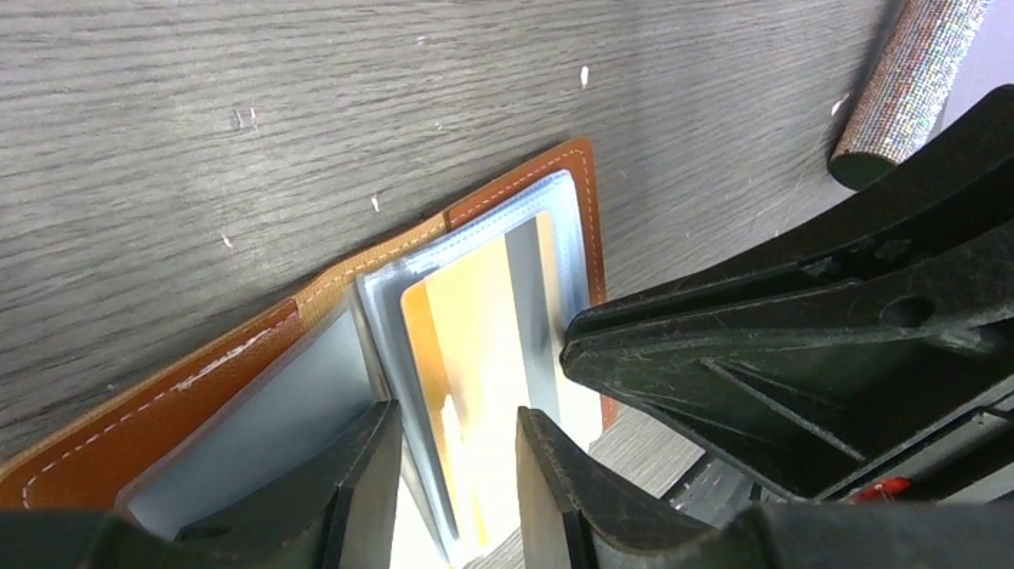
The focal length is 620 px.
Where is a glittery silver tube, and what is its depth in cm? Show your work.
Location: (901, 100)
Opposite edges: (874, 72), (943, 105)
Apparent span = √((943 - 874)² + (105 - 72)²) = 76 px
Physical span ≈ 3.9 cm
Distance from the camera = focal length × physical span / apparent span = 620 × 3.9 / 76 = 31.8 cm
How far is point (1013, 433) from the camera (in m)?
0.142
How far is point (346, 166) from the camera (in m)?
0.129
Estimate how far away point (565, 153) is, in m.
0.174
